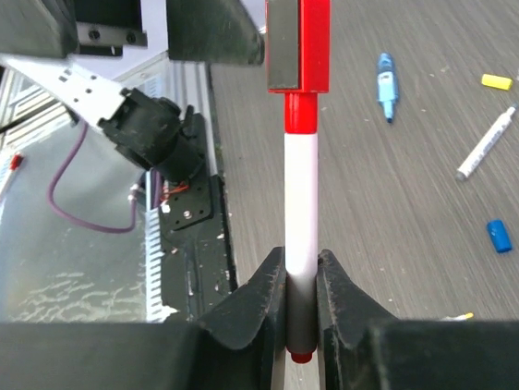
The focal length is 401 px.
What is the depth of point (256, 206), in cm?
53.7
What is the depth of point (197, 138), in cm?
62.6
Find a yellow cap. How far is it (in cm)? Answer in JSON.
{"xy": [496, 81], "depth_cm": 47.0}
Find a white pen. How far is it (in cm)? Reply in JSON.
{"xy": [301, 212], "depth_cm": 10.8}
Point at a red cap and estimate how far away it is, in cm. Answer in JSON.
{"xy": [298, 41], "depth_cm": 9.4}
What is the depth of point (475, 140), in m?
0.456
